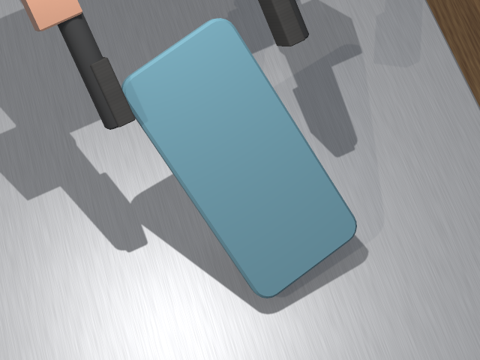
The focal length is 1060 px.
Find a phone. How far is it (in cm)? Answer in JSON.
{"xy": [240, 157], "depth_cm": 58.6}
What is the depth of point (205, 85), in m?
0.57
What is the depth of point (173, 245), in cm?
63.3
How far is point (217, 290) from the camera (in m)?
0.62
